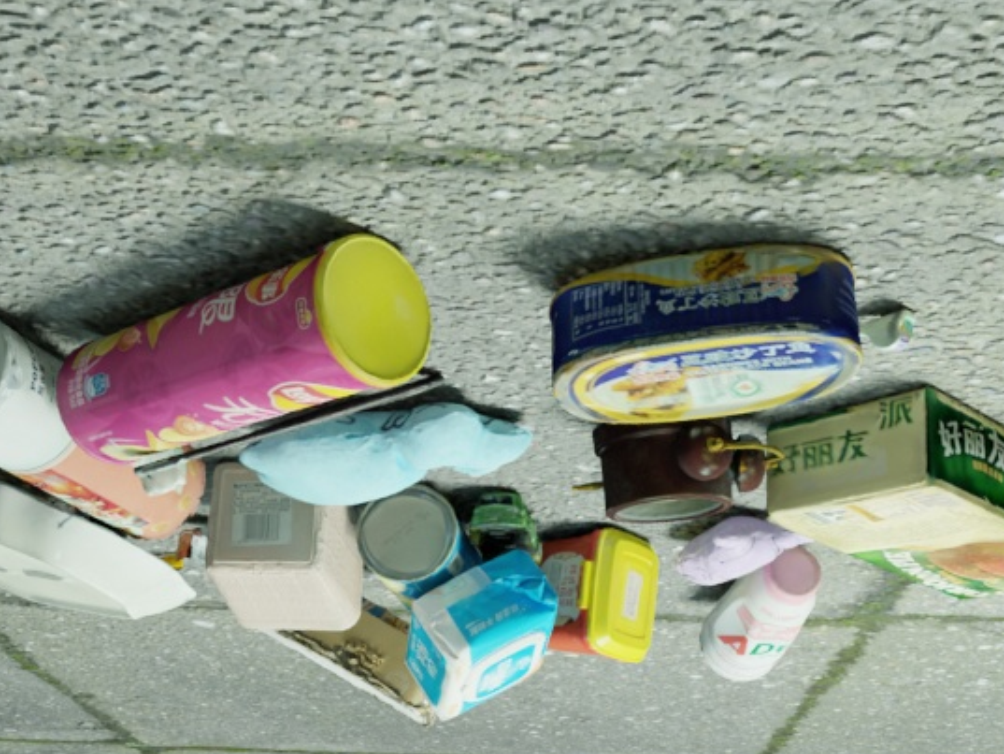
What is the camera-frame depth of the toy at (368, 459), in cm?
102.4
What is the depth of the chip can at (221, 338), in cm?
85.5
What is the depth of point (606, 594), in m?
1.22
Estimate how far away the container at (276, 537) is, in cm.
114.8
